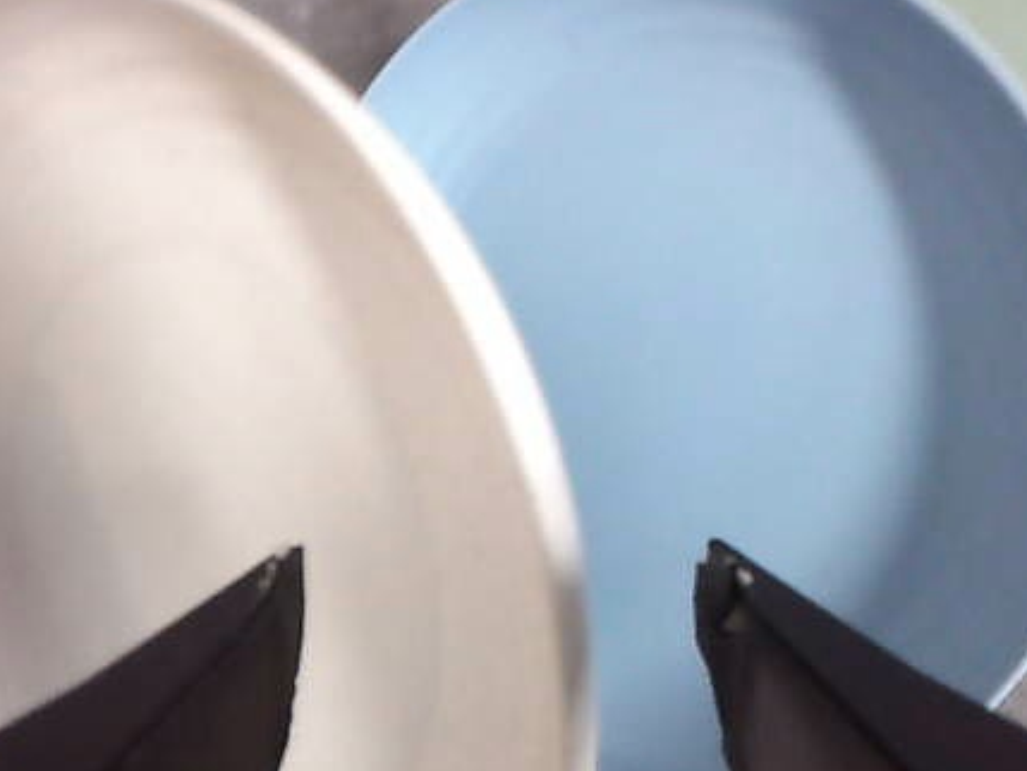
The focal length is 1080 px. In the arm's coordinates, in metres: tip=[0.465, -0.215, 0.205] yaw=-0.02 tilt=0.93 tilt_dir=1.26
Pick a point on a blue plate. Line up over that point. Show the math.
Blue plate: at (781, 228)
Where the gripper would land: (404, 702)
Offset right in the picture ≈ 0.085 m
Offset up in the picture ≈ 0.111 m
Picture right, in the arm's axes = (cos(yaw), sin(yaw)) = (cos(-0.02), sin(-0.02)) = (1.000, -0.020)
Picture up, in the arm's axes = (-sin(yaw), cos(yaw)) = (0.020, 1.000)
Move = offset right · picture right + offset up · picture up = 0.085 · (1.000, -0.020) + 0.111 · (0.020, 1.000) = (0.087, 0.109) m
Target = tip + move = (0.465, -0.215) + (0.087, 0.109) = (0.552, -0.106) m
Distance to move = √(0.087² + 0.109²) = 0.139 m
Lined up before the move (within 0.02 m)? 0.139 ≥ 0.02, so no
